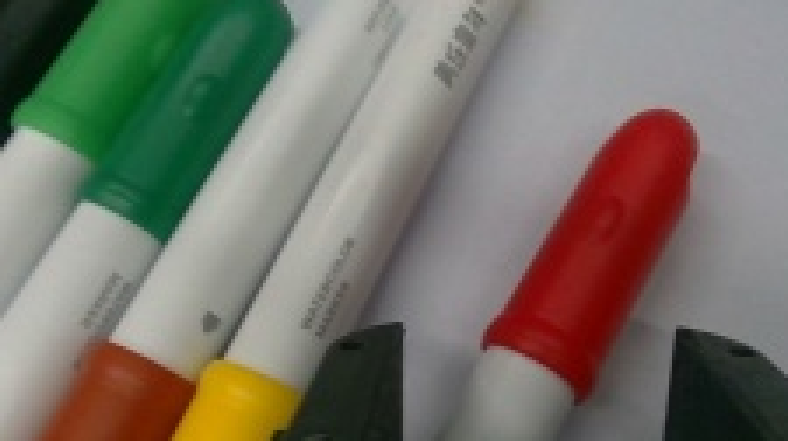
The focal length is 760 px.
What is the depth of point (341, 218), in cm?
11.4
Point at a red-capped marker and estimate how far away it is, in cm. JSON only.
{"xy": [548, 341], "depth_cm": 10.9}
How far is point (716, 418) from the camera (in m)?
0.081
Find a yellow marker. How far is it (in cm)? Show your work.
Pixel: (344, 232)
Endpoints: (278, 256), (363, 305)
Apparent size = √((363 - 278)² + (305 - 256)²) = 98 px
Actual size ≈ 1.4 cm
Depth = focal length × actual size / apparent size = 760 × 1.4 / 98 = 10.9 cm
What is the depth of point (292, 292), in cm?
10.9
